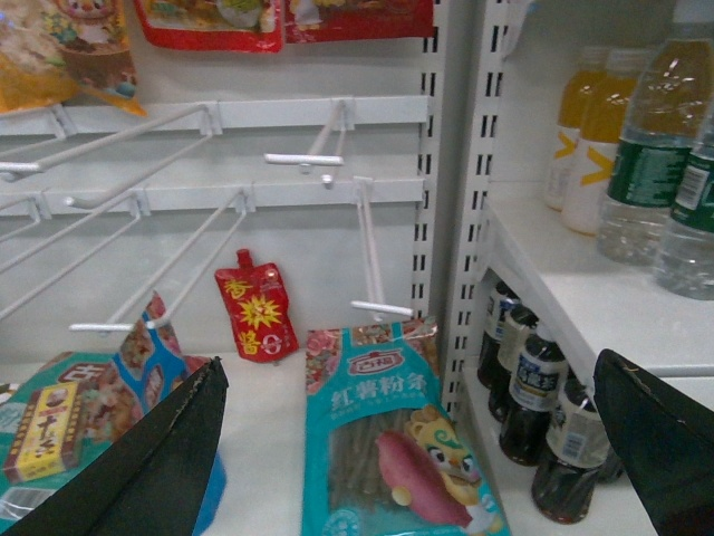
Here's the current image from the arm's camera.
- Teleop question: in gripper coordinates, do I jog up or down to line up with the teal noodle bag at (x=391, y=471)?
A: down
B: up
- A
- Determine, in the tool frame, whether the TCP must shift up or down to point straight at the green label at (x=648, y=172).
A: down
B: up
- A
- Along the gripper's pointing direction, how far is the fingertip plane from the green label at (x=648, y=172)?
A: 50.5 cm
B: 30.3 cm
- B
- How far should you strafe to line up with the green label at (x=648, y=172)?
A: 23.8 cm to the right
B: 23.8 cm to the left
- A
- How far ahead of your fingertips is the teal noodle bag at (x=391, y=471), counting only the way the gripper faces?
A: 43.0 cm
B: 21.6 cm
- B
